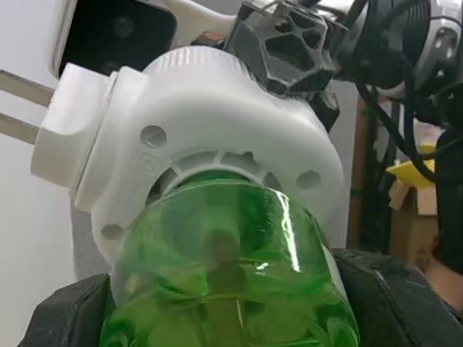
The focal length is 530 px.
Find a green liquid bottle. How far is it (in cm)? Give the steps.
Position in the image: (228, 340)
Edges: (113, 288), (357, 332)
Apparent size = sqrt((357 - 113)^2 + (332 - 288)^2) = 248 px
Real size ≈ 3.9 cm
Distance = focal length * real size / apparent size = 530 * 3.9 / 248 = 8.3 cm
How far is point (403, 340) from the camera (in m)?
0.070
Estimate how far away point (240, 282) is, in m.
0.080
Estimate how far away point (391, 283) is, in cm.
8.1
